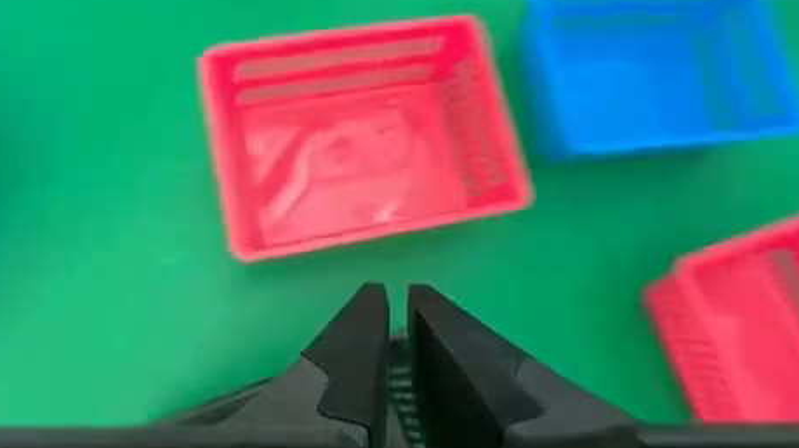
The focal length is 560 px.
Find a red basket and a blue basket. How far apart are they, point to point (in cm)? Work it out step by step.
Red basket: at (367, 144), depth ≈ 34.4 cm
Blue basket: at (657, 61), depth ≈ 38.7 cm
Gap across the image ≈ 21.2 cm
Depth gap = 38.7 − 34.4 = 4.3 cm
Total distance = √(gap across the image² + depth gap²) = √(21.2² + 4.3²) = 21.6 cm
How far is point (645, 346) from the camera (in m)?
0.339
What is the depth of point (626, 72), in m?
0.382
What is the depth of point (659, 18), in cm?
37.4
